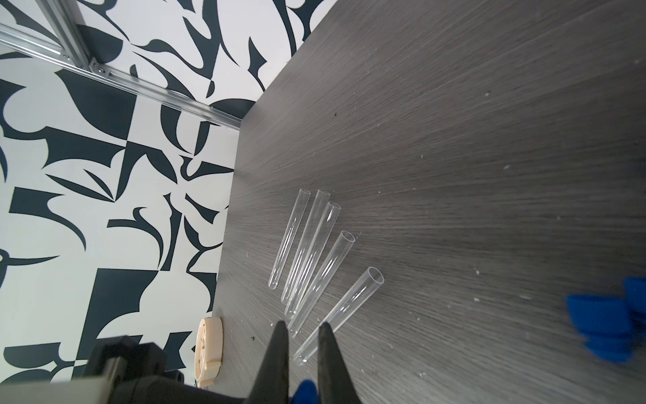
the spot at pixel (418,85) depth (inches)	7.3
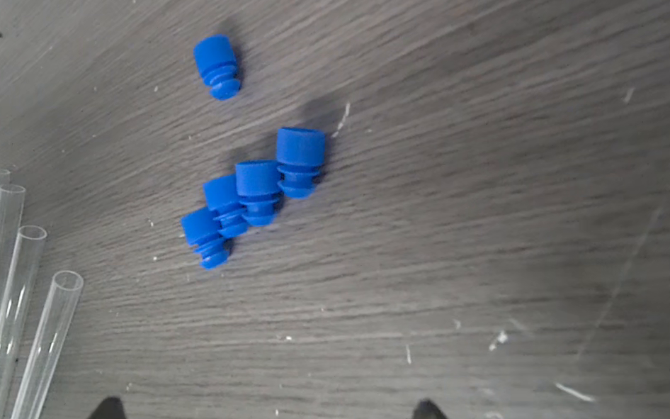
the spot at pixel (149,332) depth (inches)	8.6
